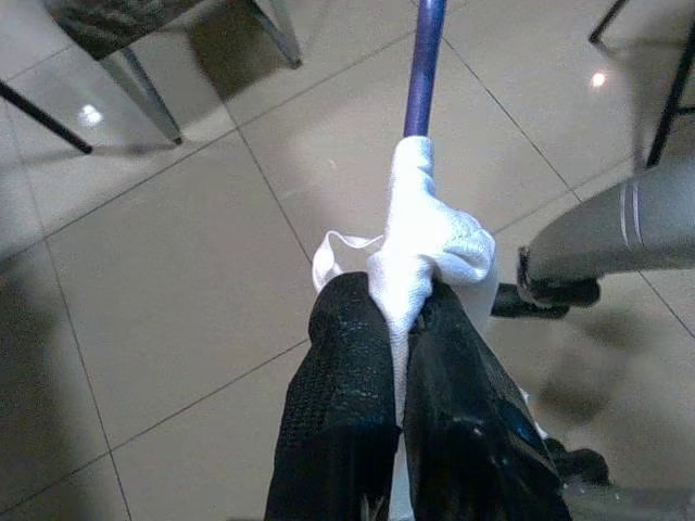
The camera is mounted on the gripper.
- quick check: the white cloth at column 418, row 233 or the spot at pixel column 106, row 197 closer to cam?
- The white cloth at column 418, row 233 is in front.
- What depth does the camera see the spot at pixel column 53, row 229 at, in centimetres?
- I'd estimate 105.4 centimetres.
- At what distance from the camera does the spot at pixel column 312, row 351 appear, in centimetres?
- Roughly 7.1 centimetres from the viewpoint.
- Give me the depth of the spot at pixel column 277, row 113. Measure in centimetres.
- It's roughly 107.1 centimetres from the lens.
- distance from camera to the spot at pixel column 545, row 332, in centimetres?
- Maybe 84.0 centimetres.
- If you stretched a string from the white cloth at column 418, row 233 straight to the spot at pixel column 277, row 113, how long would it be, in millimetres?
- About 1072 millimetres.
